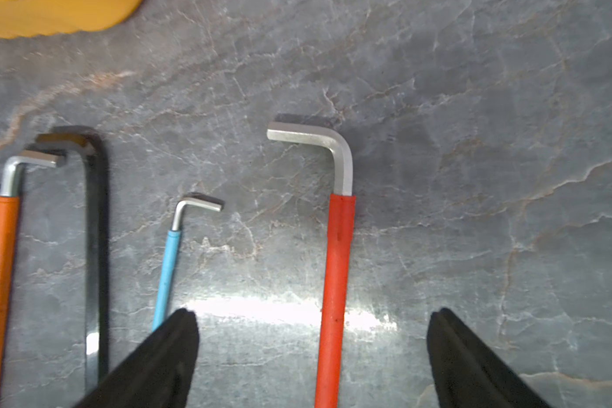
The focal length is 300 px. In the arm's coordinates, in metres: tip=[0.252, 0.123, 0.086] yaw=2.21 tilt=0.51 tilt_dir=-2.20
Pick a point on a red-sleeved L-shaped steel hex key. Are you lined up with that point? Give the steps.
Red-sleeved L-shaped steel hex key: pixel (334, 291)
Going straight down, the gripper lands at: (329, 264)
Offset right in the image ≈ 0.004 m
Offset up in the image ≈ -0.013 m
Image right, in the arm's axes = (cos(yaw), sin(yaw)) = (cos(2.21), sin(2.21)) = (-0.597, 0.803)
Image up, in the arm's axes = (-sin(yaw), cos(yaw)) = (-0.803, -0.597)
Move = offset right × image right + offset up × image up = 0.004 × (-0.597, 0.803) + (-0.013) × (-0.803, -0.597) = (0.008, 0.011) m
Target = tip + move = (0.252, 0.123) + (0.008, 0.011) = (0.260, 0.134) m
Distance to move = √(0.008² + 0.011²) = 0.014 m
Lined up (within 0.02 m)? 0.014 < 0.02, so yes
